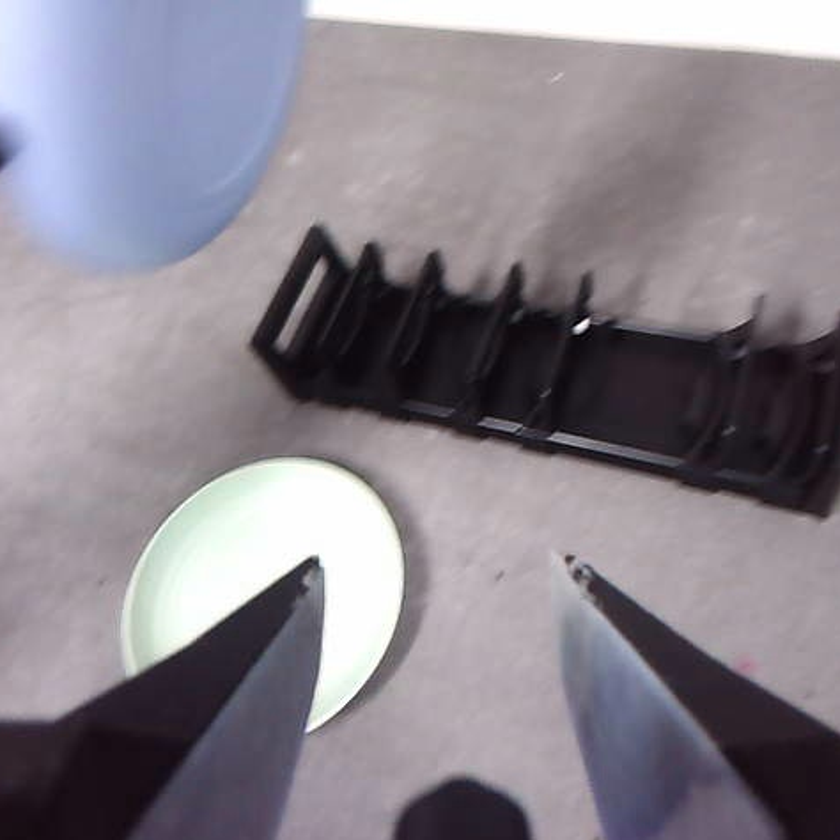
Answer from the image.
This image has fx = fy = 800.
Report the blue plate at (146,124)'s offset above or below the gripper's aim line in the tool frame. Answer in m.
up: 0.069
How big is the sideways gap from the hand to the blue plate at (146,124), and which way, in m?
left: 0.088
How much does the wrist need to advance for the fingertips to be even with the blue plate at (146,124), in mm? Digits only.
134
